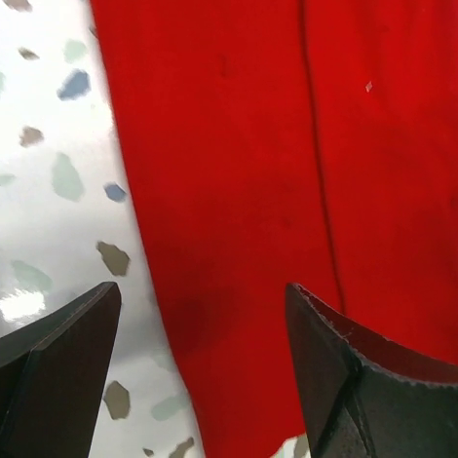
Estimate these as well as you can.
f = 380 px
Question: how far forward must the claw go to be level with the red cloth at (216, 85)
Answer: About 9.0 centimeters along the axis.

